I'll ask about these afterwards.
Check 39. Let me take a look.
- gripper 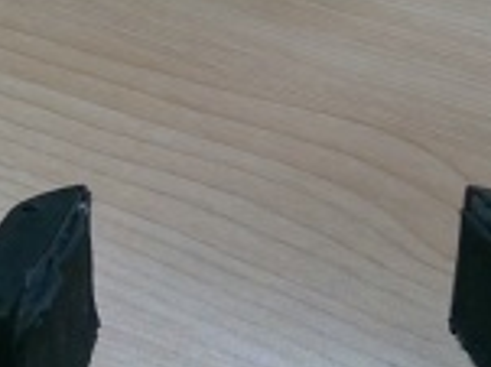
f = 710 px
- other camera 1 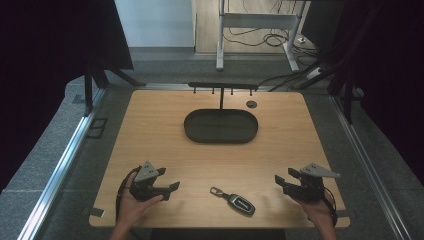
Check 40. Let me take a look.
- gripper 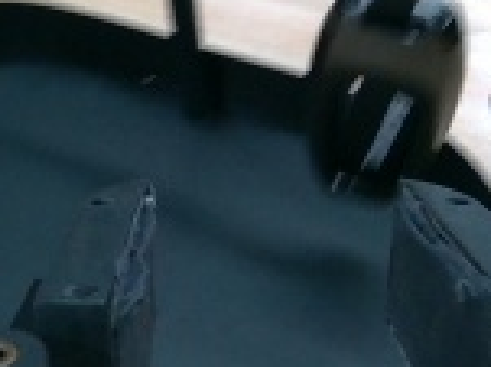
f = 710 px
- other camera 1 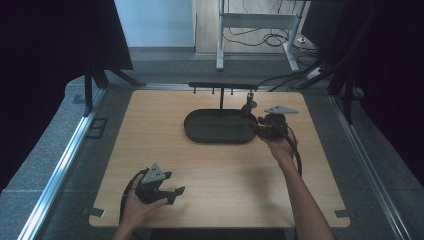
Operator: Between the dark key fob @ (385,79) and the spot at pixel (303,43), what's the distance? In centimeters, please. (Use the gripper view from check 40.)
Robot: about 13.5 cm
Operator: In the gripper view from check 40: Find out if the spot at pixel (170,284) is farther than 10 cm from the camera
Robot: yes
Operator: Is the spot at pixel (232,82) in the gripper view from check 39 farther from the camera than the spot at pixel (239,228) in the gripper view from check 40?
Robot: no
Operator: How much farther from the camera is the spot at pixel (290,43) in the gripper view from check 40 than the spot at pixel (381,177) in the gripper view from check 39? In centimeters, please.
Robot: 15.1 cm
